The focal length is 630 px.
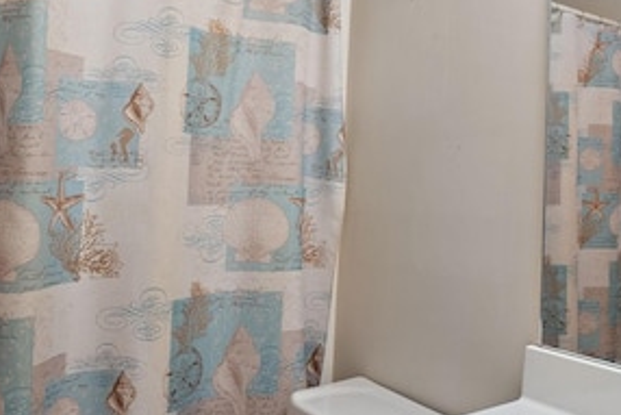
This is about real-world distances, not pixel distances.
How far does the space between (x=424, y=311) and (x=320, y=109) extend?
594 mm

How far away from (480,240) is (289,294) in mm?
548

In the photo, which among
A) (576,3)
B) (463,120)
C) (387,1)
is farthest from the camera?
(387,1)

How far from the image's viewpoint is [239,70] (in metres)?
1.58

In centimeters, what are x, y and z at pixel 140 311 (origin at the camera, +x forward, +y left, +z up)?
(150, 35, -23)

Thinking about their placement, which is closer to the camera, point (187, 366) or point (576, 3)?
point (576, 3)

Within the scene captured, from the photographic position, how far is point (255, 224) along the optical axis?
1.59 meters

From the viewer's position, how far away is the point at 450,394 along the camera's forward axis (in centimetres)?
131

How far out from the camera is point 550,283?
1.09 meters

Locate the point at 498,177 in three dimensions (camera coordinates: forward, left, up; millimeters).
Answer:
(1213, -376, 61)

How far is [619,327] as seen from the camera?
98cm

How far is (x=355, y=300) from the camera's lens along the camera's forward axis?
65.3 inches

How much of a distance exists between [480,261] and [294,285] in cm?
53

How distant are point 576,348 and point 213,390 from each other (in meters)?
0.88

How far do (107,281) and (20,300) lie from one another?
16cm

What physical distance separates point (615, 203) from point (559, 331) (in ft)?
0.83

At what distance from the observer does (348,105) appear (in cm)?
173

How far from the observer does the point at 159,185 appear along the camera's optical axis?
151 centimetres

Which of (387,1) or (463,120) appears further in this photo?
(387,1)

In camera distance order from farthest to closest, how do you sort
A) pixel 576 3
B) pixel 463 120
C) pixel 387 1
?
pixel 387 1
pixel 463 120
pixel 576 3

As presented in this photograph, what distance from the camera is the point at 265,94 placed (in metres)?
1.60

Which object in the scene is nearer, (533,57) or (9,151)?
(533,57)

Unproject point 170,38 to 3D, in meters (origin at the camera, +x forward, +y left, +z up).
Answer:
(1.53, 0.29, 0.37)
